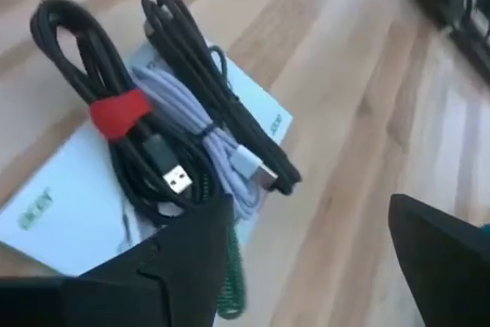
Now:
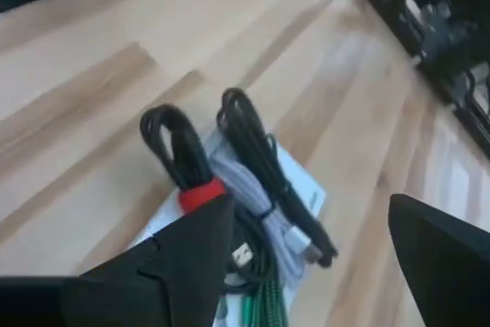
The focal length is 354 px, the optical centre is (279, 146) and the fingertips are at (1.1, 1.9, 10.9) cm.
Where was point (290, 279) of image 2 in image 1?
[237, 206]
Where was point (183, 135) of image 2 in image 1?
[87, 39]
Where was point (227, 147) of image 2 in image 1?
[160, 60]
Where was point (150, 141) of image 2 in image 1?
[41, 43]
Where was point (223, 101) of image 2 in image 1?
[143, 0]
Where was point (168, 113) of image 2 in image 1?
[63, 7]
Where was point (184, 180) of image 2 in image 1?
[89, 90]
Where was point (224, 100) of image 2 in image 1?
out of view
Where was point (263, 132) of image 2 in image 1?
[203, 44]
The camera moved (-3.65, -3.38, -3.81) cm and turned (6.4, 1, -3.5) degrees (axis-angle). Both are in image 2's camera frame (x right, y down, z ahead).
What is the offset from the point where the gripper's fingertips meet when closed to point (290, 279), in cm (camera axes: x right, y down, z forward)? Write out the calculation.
In image 1: (237, 206)
Lens distortion: small
Corrected for the turn = (237, 206) rotated by (-6.4, -1, 3.5) degrees = (225, 245)
Shift in x = 225 - 290 = -65 px
Pixels from centre = 225 - 279 = -54 px
Depth = (focal length * move right - pixels from centre * move ahead) / shift = (354 * (-3.65) - (-54) * (-3.81)) / (-65) = (-1292.1 - 205.74) / (-65) = -1497.84 / (-65) = 23.0 cm
Right of the camera = (x - centre x) * depth / focal length = (290 - 279) * 23.0 / 354 = 0.7 cm
Down from the camera = (y - centre y) * depth / focal length = (279 - 146) * 23.0 / 354 = 8.6 cm
From the fingertips = (right, down, depth) - fingertips = (0.7, 8.6, 23.0) - (1.1, 1.9, 10.9) = (-0.4, 6.7, 12.1) cm
Between the fingers? no
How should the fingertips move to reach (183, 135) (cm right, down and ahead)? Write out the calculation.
In image 1: (87, 39)
Lens distortion: small
Corrected for the turn = (87, 39) rotated by (-6.4, -1, 3.5) degrees = (90, 69)
Shift in x = 90 - 183 = -93 px
Pixels from centre = 90 - 279 = -189 px
Depth = (focal length * move right - pixels from centre * move ahead) / shift = (354 * (-3.65) - (-189) * (-3.81)) / (-93) = (-1292.1 - 720.09) / (-93) = -2012.19 / (-93) = 21.6 cm
Right of the camera = (x - centre x) * depth / focal length = (183 - 279) * 21.6 / 354 = -5.9 cm
Down from the camera = (y - centre y) * depth / focal length = (135 - 146) * 21.6 / 354 = -0.7 cm
From the fingertips = (right, down, depth) - fingertips = (-5.9, -0.7, 21.6) - (1.1, 1.9, 10.9) = (-7.0, -2.6, 10.7) cm
Between the fingers? no
